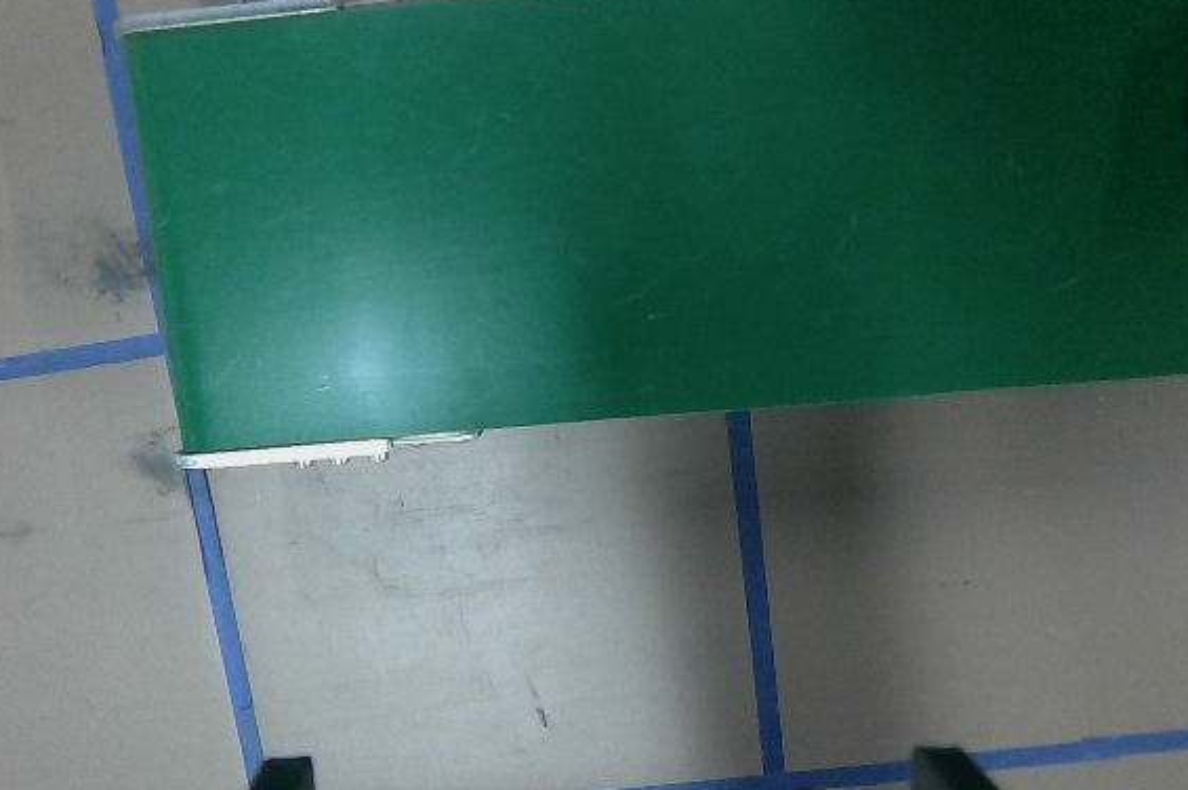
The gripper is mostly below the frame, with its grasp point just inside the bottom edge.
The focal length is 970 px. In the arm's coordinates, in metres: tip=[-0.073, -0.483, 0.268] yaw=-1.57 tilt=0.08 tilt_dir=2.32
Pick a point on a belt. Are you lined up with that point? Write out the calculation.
Belt: at (692, 192)
Where the gripper would land: (596, 455)
Gap right in the image ≈ 0.034 m
Gap up in the image ≈ 0.109 m
Image right, in the arm's axes = (cos(yaw), sin(yaw)) = (cos(-1.57), sin(-1.57)) = (0.001, -1.000)
Image up, in the arm's axes = (-sin(yaw), cos(yaw)) = (1.000, 0.001)
Move = gap right × image right + gap up × image up = 0.034 × (0.001, -1.000) + 0.109 × (1.000, 0.001) = (0.109, -0.034) m
Target = tip + move = (-0.073, -0.483) + (0.109, -0.034) = (0.036, -0.517) m
Length of the move = √(0.109² + (-0.034)²) = 0.114 m
Lined up (within 0.02 m)? 0.114 ≥ 0.02, so no
